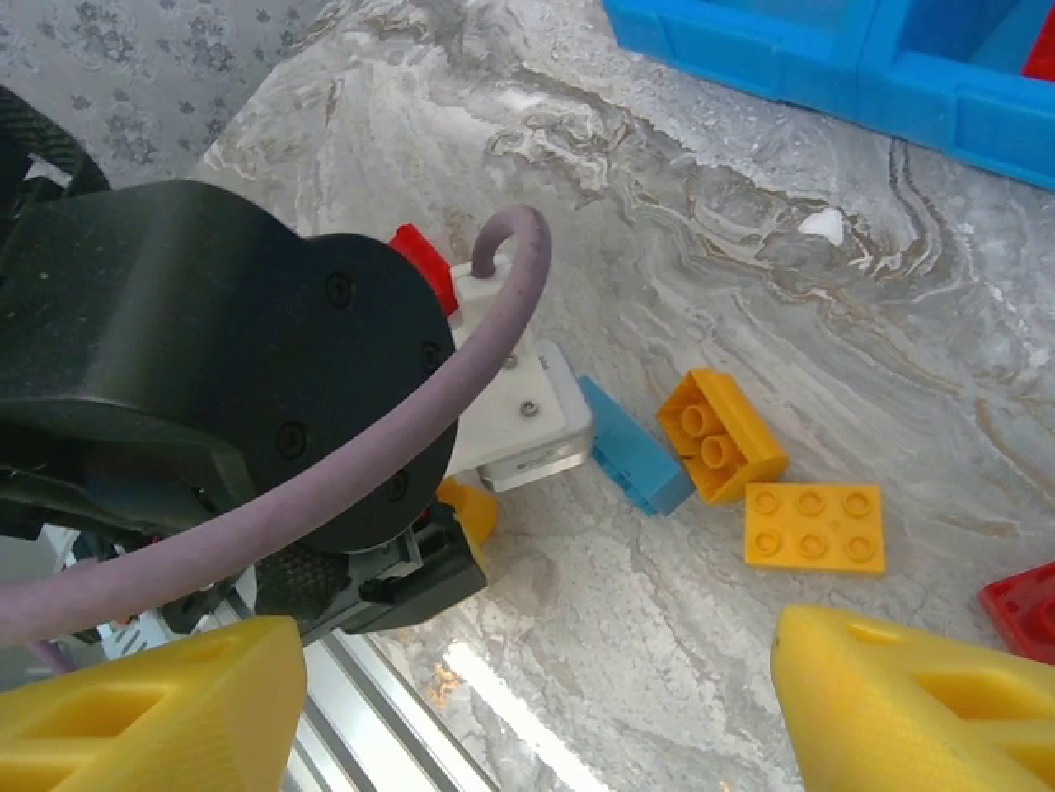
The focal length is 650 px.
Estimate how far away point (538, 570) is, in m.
0.298
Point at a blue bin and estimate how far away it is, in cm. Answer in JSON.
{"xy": [925, 73], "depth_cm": 25.0}
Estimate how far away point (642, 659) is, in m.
0.264
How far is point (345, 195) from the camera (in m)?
0.468
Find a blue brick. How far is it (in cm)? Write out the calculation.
Pixel: (653, 479)
Edge pixels: (601, 470), (643, 428)
Size in the image = sqrt((643 - 601)^2 + (470 - 428)^2) = 59 px
True size: about 2.5 cm
Depth = focal length * true size / size in the image = 650 * 2.5 / 59 = 27.5 cm
